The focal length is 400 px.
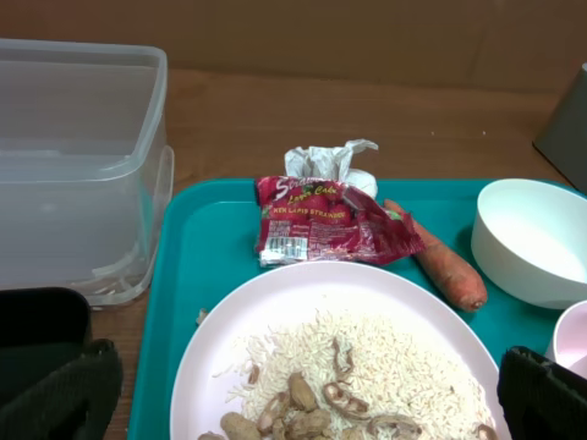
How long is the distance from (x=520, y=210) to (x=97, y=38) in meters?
0.56

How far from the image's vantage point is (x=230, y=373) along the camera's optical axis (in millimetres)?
232

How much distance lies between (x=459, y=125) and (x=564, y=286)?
1.041 ft

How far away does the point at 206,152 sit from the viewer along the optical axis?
0.42 meters

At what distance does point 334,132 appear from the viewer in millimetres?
477

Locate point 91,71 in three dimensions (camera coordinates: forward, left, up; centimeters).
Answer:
(34.0, 17.0, 12.5)

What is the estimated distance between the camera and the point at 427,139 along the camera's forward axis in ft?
1.59

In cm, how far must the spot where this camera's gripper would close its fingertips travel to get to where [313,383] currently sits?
14.4

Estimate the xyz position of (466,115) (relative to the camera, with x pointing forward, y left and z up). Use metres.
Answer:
(0.546, -0.244, 0.147)

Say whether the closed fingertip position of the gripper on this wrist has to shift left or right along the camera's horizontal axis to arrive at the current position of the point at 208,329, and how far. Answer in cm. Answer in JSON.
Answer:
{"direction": "left", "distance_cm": 5.4}

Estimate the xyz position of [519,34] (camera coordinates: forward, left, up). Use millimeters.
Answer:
(571, -336, 276)

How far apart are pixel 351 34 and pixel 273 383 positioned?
0.49 metres

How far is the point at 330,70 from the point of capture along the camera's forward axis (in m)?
0.59

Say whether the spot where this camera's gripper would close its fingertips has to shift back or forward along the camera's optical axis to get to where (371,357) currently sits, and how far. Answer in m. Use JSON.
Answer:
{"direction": "forward", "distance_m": 0.146}

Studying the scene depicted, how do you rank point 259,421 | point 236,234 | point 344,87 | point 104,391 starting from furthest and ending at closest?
point 344,87 → point 236,234 → point 259,421 → point 104,391

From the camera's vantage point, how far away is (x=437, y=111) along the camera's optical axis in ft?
1.80

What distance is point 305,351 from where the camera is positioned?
242 mm

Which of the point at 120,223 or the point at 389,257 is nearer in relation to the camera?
the point at 120,223

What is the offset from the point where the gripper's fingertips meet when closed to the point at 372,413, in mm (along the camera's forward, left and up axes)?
(120, -40, -72)

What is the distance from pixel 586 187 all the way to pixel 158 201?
43.8 cm

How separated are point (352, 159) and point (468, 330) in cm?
23.9

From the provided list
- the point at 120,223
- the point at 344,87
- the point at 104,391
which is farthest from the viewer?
the point at 344,87

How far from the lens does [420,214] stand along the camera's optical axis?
36.7 cm

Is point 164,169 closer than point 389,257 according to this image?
No

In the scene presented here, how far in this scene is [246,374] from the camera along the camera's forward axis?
0.23 meters

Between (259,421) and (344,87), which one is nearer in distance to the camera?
(259,421)

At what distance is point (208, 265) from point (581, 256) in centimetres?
30.5
